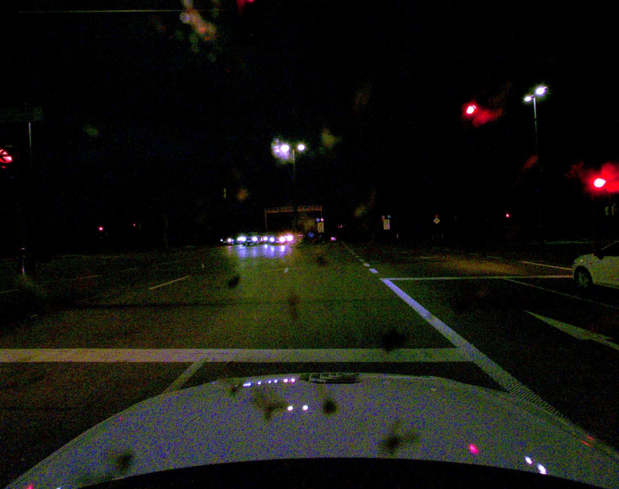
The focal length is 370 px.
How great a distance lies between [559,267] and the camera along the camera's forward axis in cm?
1437

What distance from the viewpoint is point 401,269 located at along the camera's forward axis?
1508 centimetres

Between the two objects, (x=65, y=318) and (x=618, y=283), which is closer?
(x=65, y=318)

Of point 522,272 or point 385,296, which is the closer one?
point 385,296

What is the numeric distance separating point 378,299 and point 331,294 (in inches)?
52.6

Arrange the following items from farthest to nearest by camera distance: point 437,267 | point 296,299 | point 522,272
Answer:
1. point 437,267
2. point 522,272
3. point 296,299

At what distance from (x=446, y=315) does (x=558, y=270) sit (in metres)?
9.16

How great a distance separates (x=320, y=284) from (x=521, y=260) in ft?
40.1

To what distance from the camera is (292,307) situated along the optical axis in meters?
7.80

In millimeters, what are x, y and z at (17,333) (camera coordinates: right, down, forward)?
(-4608, 1389, 6161)

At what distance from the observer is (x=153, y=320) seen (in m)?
6.94

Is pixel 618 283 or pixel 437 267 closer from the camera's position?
pixel 618 283

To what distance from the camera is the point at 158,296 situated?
9.50 meters

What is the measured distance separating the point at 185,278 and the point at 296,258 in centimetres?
1012

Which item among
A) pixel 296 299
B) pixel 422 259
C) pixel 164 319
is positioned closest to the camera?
pixel 164 319

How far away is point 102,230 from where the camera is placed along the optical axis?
47.7 m

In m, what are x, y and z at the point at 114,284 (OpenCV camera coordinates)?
(-6.08, 1.25, 12.02)

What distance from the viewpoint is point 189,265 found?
19.0 m

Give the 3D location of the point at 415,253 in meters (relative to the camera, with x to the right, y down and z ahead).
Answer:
(7.32, 0.59, 25.39)

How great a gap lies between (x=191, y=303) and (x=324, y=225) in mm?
64587

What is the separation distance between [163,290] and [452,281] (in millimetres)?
8331

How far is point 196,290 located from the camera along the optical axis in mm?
10475

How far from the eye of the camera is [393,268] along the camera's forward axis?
49.7 feet
